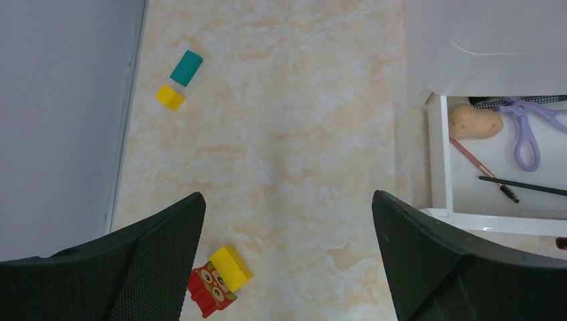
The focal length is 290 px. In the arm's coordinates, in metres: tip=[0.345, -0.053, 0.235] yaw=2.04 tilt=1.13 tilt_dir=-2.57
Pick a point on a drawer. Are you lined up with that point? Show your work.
Drawer: pixel (473, 206)
Where the gripper would land if lowered straight down: (322, 219)
Error right in the picture ≈ 0.167 m
Error up in the picture ≈ 0.012 m
Picture right, in the arm's axes = (cos(yaw), sin(yaw)) = (cos(2.04), sin(2.04)) = (-0.452, 0.892)
Picture up, in the arm's axes = (-sin(yaw), cos(yaw)) = (-0.892, -0.452)
Move = error right × picture right + error up × picture up = 0.167 × (-0.452, 0.892) + 0.012 × (-0.892, -0.452) = (-0.086, 0.144) m
Target = tip + move = (0.345, -0.053) + (-0.086, 0.144) = (0.259, 0.091) m
Distance to move = √((-0.086)² + 0.144²) = 0.168 m
Lined up (within 0.02 m)? 0.168 ≥ 0.02, so no
